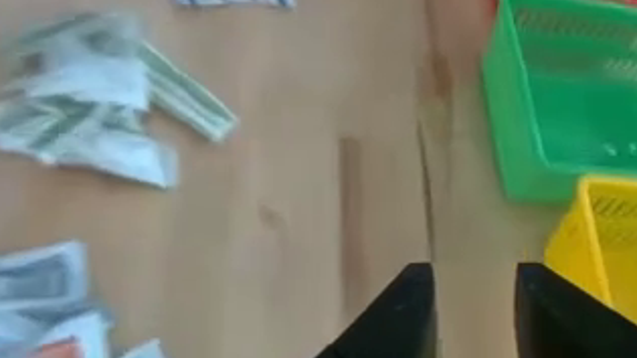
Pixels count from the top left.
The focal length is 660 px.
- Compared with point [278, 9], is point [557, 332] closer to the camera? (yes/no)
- Yes.
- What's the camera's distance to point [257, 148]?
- About 32.0 centimeters.
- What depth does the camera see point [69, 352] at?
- I'd estimate 25.0 centimeters.
